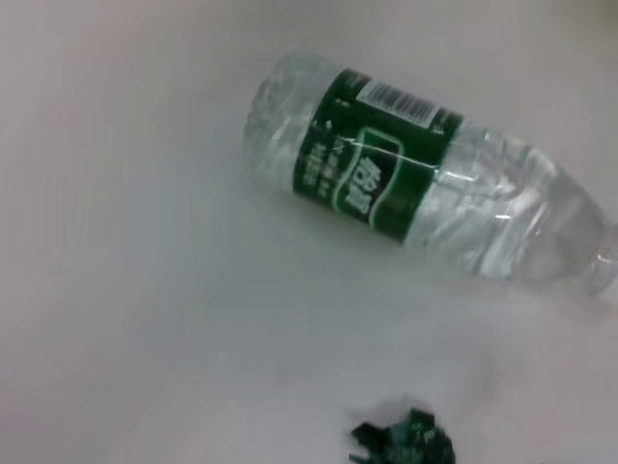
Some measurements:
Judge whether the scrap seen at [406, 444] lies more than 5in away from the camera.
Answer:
Yes
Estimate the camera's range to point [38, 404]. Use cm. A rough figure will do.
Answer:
26
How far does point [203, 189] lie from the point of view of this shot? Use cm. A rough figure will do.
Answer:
29
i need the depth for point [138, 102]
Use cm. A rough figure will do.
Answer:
31
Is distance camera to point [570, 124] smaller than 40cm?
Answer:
Yes
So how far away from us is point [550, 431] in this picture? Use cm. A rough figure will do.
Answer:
25
